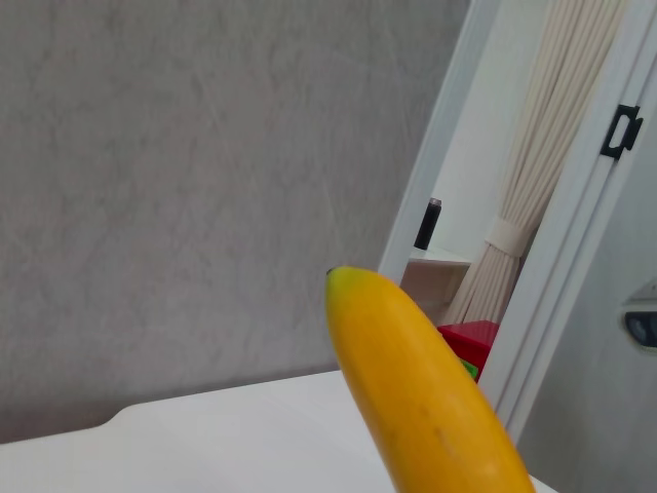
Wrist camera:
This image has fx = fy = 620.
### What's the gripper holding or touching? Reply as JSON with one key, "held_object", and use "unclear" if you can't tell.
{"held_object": "unclear"}

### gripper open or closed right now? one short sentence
I can't tell, because no gripper jaws are visible in the photo.

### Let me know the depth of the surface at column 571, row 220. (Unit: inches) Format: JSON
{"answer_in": 36.2}

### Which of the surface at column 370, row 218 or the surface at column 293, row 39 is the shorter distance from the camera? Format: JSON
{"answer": "surface at column 293, row 39"}

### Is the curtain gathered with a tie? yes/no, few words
Yes, it's tied back.

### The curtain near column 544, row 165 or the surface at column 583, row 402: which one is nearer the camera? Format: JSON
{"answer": "surface at column 583, row 402"}

